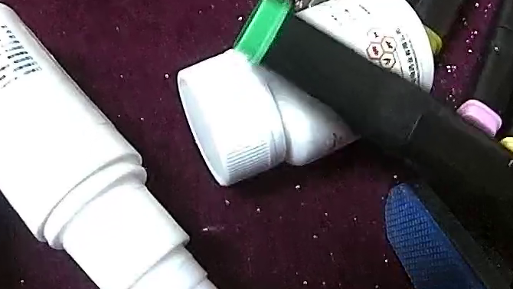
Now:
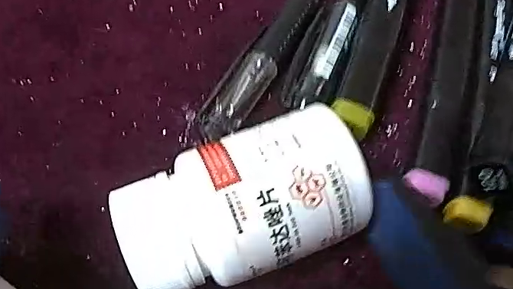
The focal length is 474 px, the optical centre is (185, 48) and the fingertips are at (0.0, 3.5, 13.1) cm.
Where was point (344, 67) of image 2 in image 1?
out of view
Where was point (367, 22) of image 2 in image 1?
out of view
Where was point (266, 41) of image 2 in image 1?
out of view
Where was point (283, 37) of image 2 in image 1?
out of view
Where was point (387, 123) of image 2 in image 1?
[447, 63]
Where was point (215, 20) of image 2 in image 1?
out of view
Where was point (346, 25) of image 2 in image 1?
out of view
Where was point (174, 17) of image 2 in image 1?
out of view
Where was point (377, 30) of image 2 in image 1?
out of view
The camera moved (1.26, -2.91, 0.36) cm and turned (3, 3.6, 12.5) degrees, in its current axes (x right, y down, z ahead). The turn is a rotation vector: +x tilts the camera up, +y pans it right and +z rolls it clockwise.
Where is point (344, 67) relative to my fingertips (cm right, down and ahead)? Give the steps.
Match in image 1: out of view, so can't triangulate
Depth by eye ≈ 13.7 cm
Right of the camera ≈ 4.8 cm
Down from the camera ≈ 0.6 cm
From the fingertips = (right, down, depth) − fingertips = (4.8, 0.6, 13.7) − (0.0, 3.5, 13.1) = (4.8, -2.9, 0.6) cm
Is that point where the fingertips would close? no
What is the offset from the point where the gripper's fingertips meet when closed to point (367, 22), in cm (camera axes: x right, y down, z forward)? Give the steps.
Match in image 1: out of view, so can't triangulate
Depth by eye ≈ 14.1 cm
Right of the camera ≈ 5.7 cm
Down from the camera ≈ -0.8 cm
From the fingertips = (right, down, depth) − fingertips = (5.7, -0.8, 14.1) − (0.0, 3.5, 13.1) = (5.7, -4.3, 1.0) cm
Is that point where the fingertips would close? no
